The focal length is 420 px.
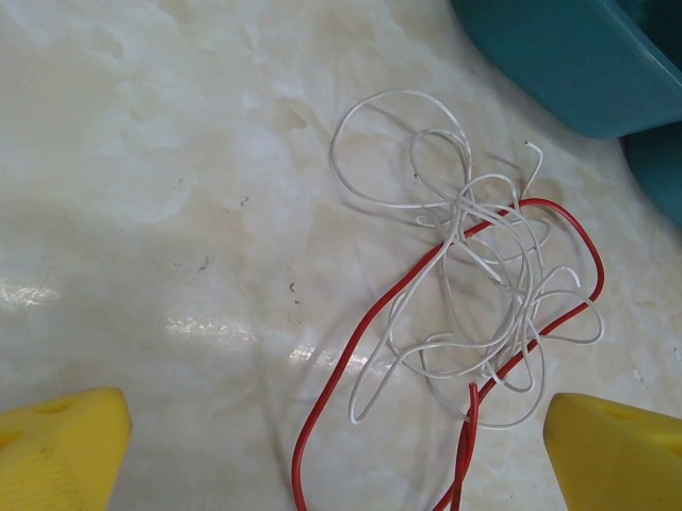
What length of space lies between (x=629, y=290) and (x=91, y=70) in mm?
305

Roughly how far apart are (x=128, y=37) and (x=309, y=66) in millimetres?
68

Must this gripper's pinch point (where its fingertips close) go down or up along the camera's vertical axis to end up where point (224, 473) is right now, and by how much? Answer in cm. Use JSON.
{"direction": "down", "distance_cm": 3.9}

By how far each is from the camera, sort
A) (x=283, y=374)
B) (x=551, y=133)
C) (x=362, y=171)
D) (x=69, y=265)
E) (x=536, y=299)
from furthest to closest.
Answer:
1. (x=551, y=133)
2. (x=536, y=299)
3. (x=362, y=171)
4. (x=283, y=374)
5. (x=69, y=265)

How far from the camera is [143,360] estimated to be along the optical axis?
135 millimetres

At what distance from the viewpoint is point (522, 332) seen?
0.683 feet

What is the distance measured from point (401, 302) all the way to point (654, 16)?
0.893ft

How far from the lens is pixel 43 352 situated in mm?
123

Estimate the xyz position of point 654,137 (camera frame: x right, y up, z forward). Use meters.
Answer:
(0.195, 0.074, 0.252)

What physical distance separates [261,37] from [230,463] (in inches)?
6.31

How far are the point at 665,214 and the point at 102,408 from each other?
352 millimetres

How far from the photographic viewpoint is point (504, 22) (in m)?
0.190

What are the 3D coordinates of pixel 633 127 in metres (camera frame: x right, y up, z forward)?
(0.157, 0.069, 0.217)

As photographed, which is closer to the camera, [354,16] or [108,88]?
[108,88]

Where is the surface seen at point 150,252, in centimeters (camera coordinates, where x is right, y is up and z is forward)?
(-6.1, 0.2, 13.9)

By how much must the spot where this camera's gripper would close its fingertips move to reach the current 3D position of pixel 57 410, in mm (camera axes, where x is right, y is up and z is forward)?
(-54, 5, -14)

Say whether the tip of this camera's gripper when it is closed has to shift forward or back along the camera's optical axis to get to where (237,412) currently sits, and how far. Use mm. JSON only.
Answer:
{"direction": "forward", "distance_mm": 52}

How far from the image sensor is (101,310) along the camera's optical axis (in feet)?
0.429

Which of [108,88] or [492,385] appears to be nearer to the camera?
[108,88]

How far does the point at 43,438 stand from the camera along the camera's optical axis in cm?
6.9

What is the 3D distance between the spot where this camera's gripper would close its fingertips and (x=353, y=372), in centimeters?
7.6

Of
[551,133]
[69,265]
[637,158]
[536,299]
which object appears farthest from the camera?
[637,158]

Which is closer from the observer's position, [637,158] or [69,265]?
[69,265]

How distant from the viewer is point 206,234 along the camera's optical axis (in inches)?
5.82

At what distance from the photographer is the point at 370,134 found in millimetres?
184

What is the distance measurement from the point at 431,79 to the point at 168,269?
151 millimetres

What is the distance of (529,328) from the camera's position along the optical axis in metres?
0.211
